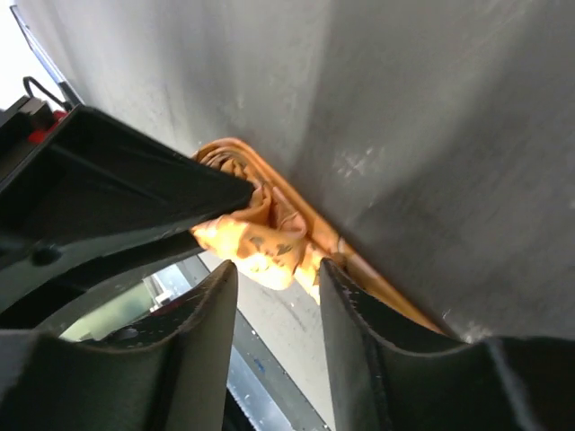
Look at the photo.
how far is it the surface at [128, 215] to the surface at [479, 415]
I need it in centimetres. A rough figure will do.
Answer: Roughly 13 centimetres.
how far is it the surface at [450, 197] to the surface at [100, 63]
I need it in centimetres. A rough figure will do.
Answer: Roughly 32 centimetres.
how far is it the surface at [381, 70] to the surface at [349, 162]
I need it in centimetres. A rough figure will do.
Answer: Roughly 3 centimetres.
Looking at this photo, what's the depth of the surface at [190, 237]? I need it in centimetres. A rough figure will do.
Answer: Roughly 16 centimetres from the viewpoint.
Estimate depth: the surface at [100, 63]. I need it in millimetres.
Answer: That's 301 millimetres.
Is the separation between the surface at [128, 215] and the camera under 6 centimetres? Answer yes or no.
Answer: no
